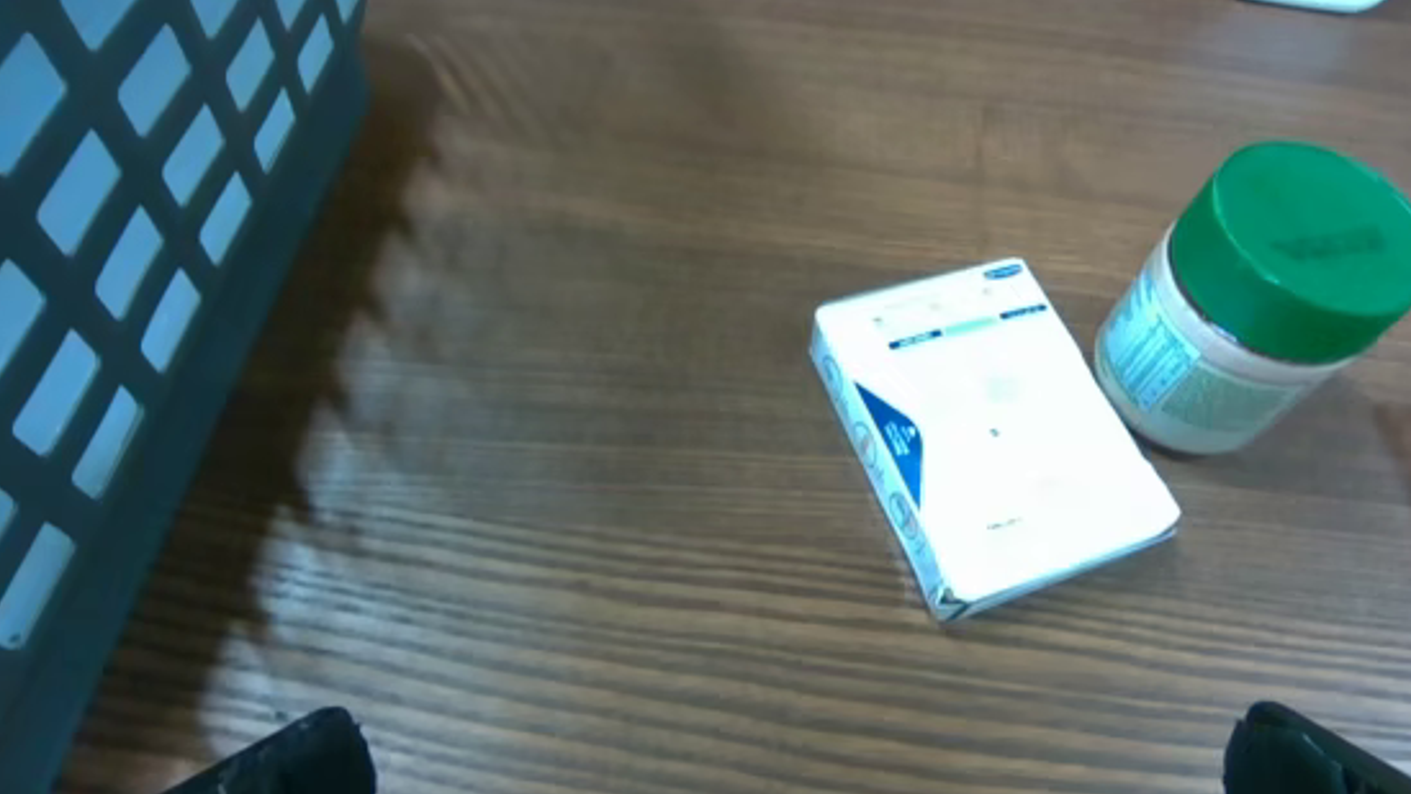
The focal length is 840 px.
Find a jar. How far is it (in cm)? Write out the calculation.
Location: (1291, 265)
Endpoints: (1177, 221), (1330, 373)
Apparent size = √((1330 - 1177)² + (373 - 221)²) = 216 px
Physical size ≈ 6.3 cm
Distance from the camera = focal length × physical size / apparent size = 840 × 6.3 / 216 = 24.5 cm
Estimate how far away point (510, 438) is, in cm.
27.0
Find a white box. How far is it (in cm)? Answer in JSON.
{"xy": [1021, 492], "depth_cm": 25.4}
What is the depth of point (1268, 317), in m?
0.229
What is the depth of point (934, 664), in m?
0.250
